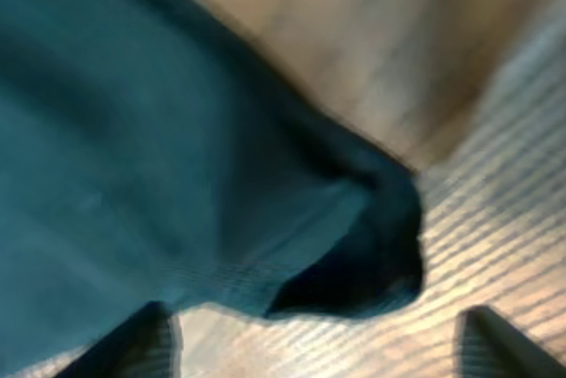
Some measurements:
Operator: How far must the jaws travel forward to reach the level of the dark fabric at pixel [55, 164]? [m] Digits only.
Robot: 0.03
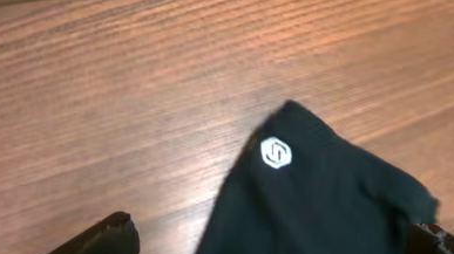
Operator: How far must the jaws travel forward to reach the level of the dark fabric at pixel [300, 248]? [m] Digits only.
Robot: 0.11
